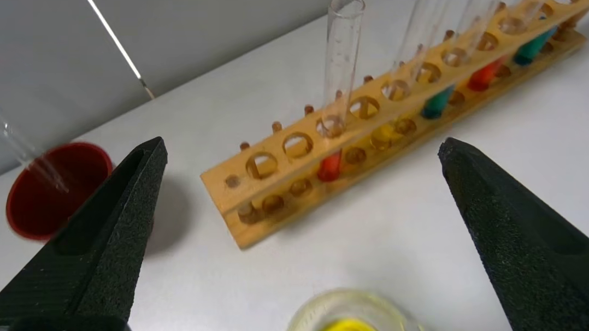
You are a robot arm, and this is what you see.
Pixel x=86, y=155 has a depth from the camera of 27.7 cm.
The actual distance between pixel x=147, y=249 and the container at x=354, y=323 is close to 19.1 cm.
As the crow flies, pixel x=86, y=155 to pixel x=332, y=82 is 20.6 cm.
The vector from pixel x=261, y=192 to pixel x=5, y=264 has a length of 28.1 cm.
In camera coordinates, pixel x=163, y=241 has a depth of 32.0 cm.
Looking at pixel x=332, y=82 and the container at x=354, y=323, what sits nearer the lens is pixel x=332, y=82.
